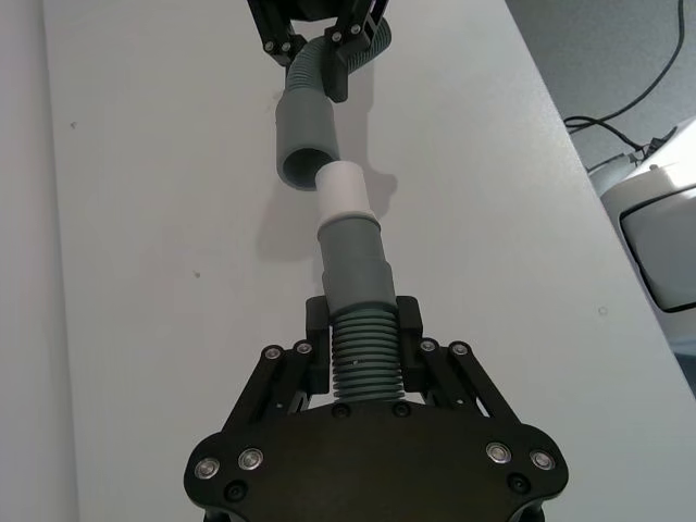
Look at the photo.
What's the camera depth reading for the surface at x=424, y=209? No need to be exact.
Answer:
roughly 326 mm
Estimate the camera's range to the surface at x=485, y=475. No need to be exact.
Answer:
roughly 101 mm
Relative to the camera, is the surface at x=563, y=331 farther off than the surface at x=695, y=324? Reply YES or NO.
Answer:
NO
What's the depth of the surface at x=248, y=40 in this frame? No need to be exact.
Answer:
roughly 429 mm
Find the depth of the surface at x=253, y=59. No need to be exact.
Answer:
roughly 420 mm
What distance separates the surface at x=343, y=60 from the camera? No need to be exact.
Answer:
roughly 210 mm
